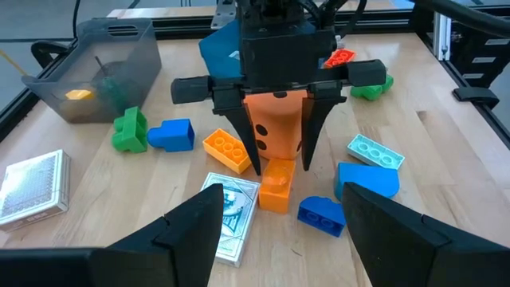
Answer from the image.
[request] Please estimate how far the orange brick at (279,172) lies ahead of the gripper tips along its pointing axis. (in mm)
[reply] 159 mm
[request] Relative to the gripper, how far over to the left or right is the green block at (130,124)? (in mm)
[reply] Left: 185 mm
[request] I need the approach-axis distance from the fingertips to the green block at (130,124). (in mm)
[reply] 244 mm
